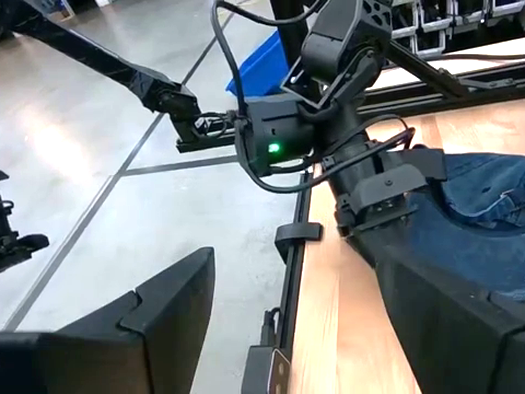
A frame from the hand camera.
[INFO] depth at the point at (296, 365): 0.35 meters
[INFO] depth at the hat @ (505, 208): 0.37 meters
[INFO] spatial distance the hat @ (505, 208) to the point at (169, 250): 1.61 meters
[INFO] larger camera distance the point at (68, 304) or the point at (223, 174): The point at (223, 174)
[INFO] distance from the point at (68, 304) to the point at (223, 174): 1.07 meters
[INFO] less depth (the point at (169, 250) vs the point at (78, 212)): The point at (169, 250)
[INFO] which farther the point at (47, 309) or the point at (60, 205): The point at (60, 205)
